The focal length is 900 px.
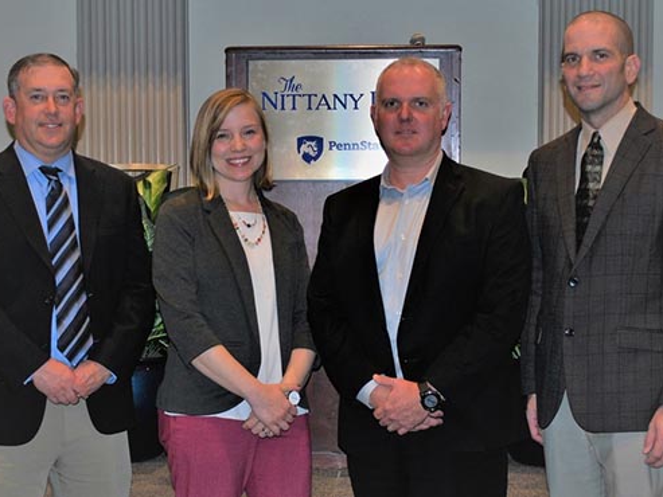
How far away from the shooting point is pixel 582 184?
233 cm

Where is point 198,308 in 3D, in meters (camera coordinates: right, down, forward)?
(-0.34, 0.16, 2.33)

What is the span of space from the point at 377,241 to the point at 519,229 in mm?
370

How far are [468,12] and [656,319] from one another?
16.4ft

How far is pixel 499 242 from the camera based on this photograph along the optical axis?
2.29 metres

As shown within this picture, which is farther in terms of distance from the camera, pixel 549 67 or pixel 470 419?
pixel 549 67

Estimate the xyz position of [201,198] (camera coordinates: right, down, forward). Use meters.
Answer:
(-0.35, -0.14, 2.41)

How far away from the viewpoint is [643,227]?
2210 millimetres

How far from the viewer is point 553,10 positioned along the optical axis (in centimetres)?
674

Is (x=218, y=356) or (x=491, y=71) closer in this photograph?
(x=218, y=356)

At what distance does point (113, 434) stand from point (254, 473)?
0.43m

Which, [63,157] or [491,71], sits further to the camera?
[491,71]

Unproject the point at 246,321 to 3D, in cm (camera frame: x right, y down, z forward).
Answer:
(-22, 19, 234)

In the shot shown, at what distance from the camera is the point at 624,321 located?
87.9 inches

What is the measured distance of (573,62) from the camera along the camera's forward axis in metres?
2.29

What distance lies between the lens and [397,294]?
91.8 inches

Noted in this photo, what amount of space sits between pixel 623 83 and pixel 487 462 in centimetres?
102

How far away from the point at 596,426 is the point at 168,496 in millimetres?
2471

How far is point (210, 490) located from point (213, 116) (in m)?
0.97

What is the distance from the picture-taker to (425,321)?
2280mm

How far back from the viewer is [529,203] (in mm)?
2524
